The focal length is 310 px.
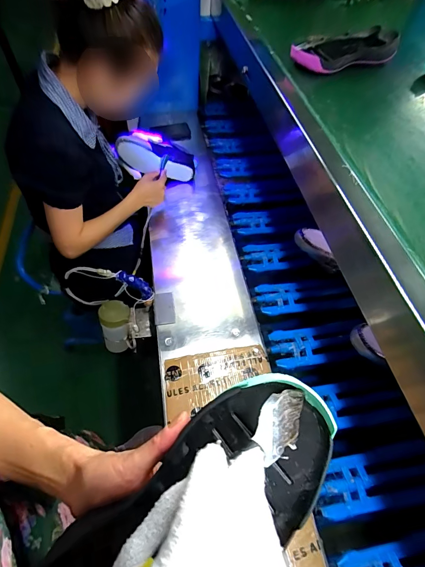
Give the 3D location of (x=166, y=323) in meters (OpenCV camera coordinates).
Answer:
(-0.110, 0.095, 0.734)

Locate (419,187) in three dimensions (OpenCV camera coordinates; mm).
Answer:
(296, -137, 456)

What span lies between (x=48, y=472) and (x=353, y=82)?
0.80 m

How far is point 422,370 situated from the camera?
68.7cm

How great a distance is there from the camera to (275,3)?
0.97 meters

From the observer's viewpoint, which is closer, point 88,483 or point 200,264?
point 88,483

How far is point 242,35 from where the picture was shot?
1082 mm

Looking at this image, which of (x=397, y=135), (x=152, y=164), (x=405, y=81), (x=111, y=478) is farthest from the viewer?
(x=152, y=164)

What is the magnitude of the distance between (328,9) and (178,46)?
503mm

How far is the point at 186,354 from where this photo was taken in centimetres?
70.4

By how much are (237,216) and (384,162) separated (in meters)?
0.53

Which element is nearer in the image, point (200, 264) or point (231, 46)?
point (200, 264)

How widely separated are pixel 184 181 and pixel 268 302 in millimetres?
498

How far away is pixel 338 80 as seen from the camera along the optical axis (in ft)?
2.14

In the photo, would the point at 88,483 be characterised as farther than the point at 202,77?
No

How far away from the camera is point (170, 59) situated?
1169 millimetres

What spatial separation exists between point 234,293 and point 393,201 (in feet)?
1.41

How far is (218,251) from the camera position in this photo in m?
0.87

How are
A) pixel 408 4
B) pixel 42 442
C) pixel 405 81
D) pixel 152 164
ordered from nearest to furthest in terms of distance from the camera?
pixel 42 442 → pixel 405 81 → pixel 152 164 → pixel 408 4

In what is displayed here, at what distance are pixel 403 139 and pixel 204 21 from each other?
868 millimetres

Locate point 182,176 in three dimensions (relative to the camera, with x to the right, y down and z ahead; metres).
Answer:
(-0.101, -0.349, 1.013)

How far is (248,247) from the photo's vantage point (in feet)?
3.04

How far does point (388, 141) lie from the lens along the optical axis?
0.52 m
